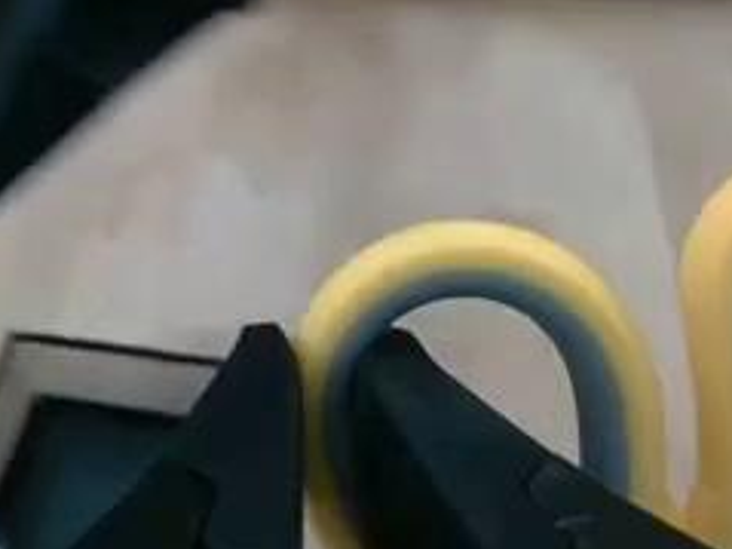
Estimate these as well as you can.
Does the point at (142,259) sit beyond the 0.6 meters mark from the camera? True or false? false
